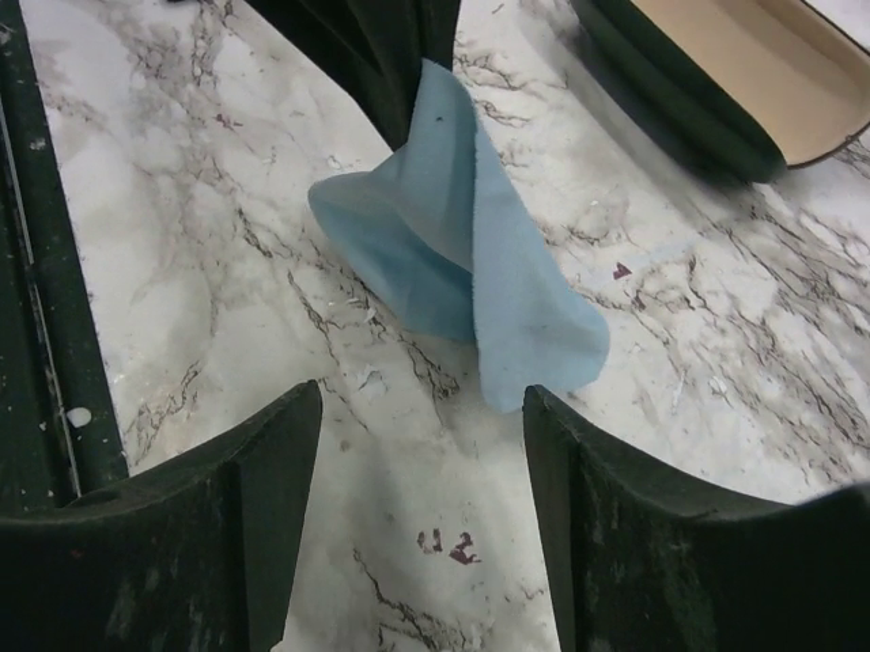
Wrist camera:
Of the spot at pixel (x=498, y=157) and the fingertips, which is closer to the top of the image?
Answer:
The spot at pixel (x=498, y=157) is closer to the top edge than the fingertips.
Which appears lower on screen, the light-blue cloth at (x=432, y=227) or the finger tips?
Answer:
The finger tips are lower in the image.
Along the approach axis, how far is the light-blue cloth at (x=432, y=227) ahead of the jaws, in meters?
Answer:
Roughly 0.04 meters ahead of the tips.
